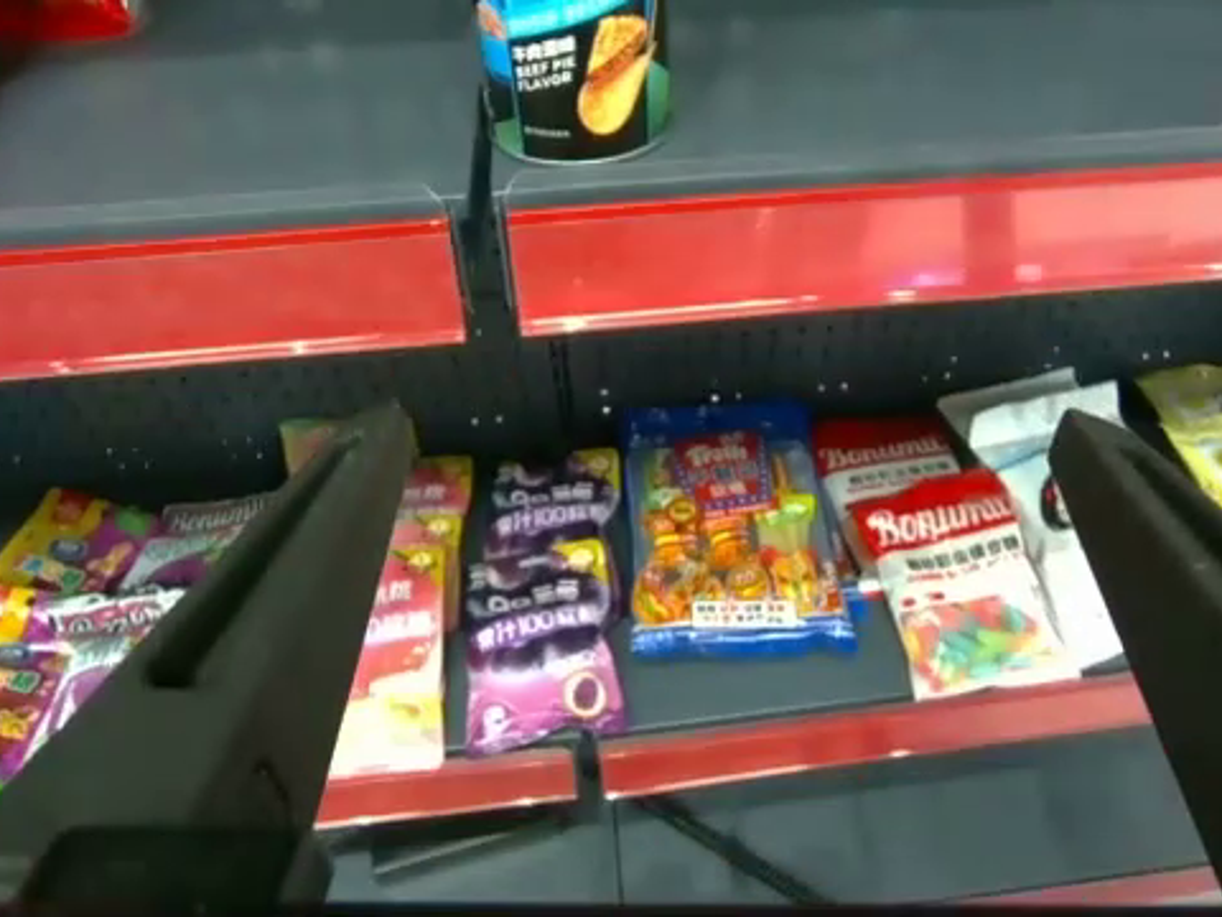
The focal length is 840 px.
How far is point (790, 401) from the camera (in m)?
0.733
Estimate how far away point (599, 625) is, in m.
0.606
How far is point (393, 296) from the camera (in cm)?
27.0
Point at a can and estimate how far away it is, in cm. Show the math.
Location: (576, 52)
Endpoints: (484, 81), (668, 81)
Apparent size = 668 - 484 = 184 px
Physical size ~ 5.9 cm
Depth = focal length * physical size / apparent size = 840 * 5.9 / 184 = 26.9 cm
